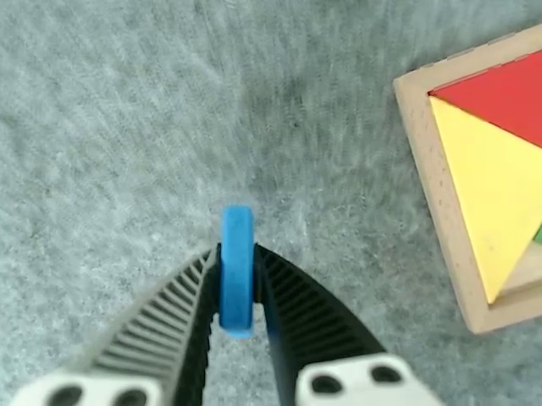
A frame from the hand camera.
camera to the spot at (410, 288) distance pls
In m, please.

0.167 meters

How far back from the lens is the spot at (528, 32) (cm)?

14.6 centimeters

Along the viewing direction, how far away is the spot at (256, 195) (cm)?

16.0 centimeters

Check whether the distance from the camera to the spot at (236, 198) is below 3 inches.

no

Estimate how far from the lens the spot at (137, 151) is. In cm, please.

15.8 centimeters

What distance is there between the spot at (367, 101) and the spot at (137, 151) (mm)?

95 millimeters

